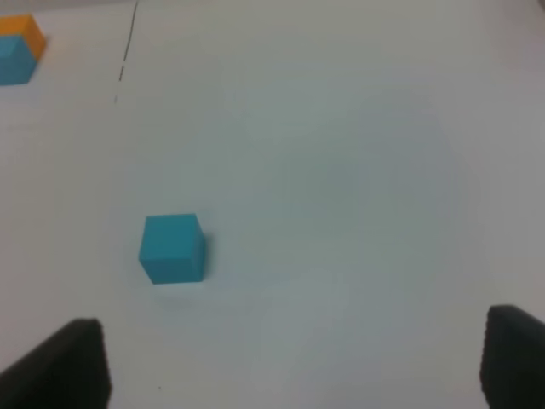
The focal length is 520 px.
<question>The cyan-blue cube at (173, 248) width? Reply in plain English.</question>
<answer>The physical width of the cyan-blue cube at (173, 248) comes out to 54 millimeters.</answer>
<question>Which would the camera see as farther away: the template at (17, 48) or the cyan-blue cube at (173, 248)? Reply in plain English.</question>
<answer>When the template at (17, 48) and the cyan-blue cube at (173, 248) are compared by camera distance, the farther is the template.</answer>
